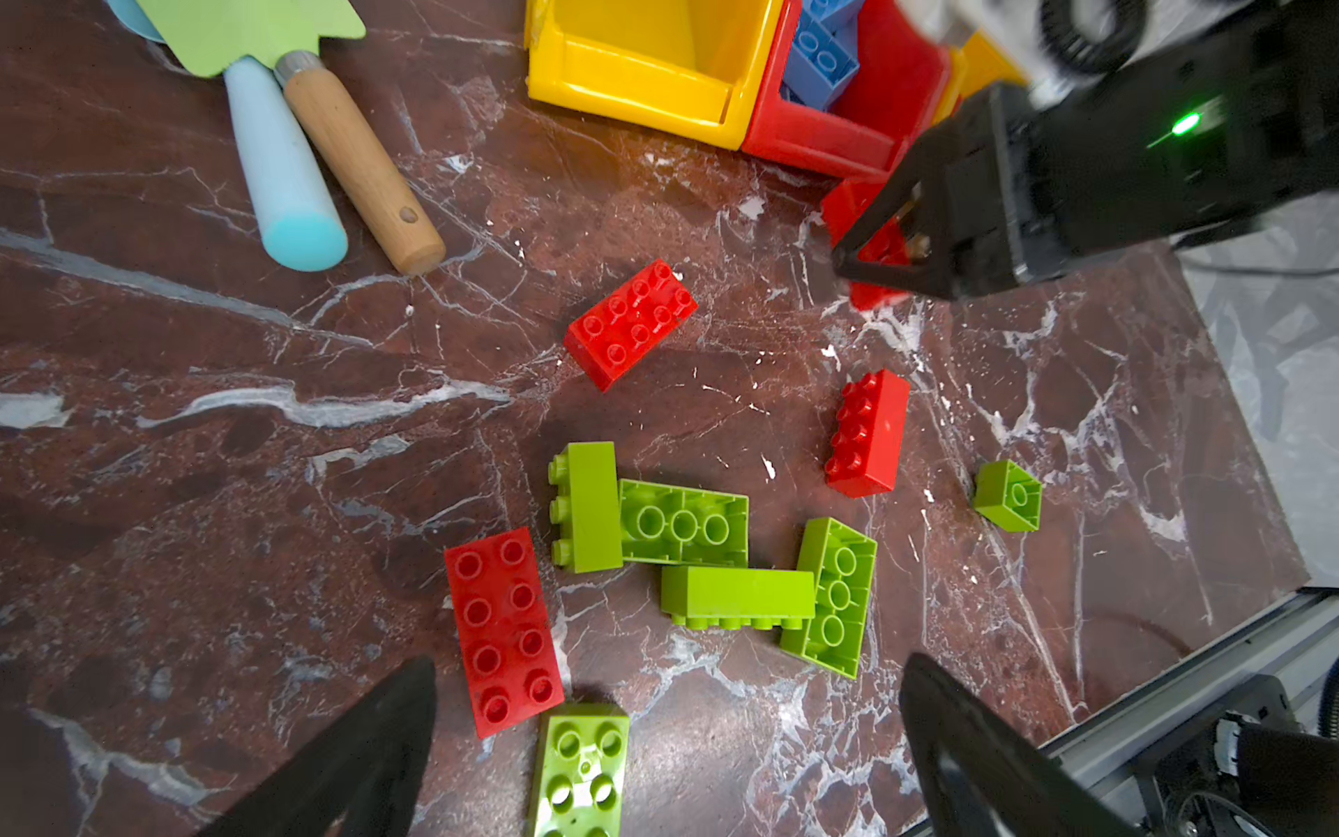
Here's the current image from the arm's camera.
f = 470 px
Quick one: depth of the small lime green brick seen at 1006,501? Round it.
30 cm
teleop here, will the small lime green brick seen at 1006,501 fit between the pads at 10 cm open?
yes
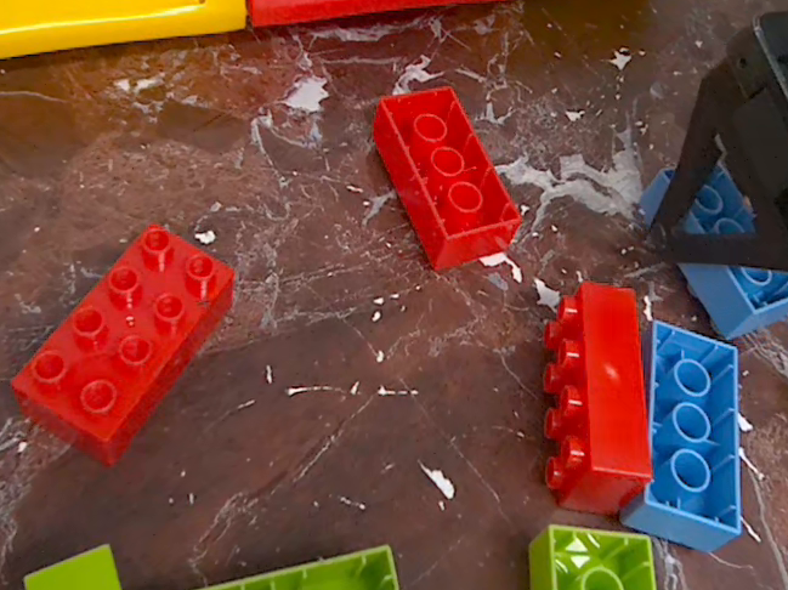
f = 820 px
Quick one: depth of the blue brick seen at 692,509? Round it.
26 cm
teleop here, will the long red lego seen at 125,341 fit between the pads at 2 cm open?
no
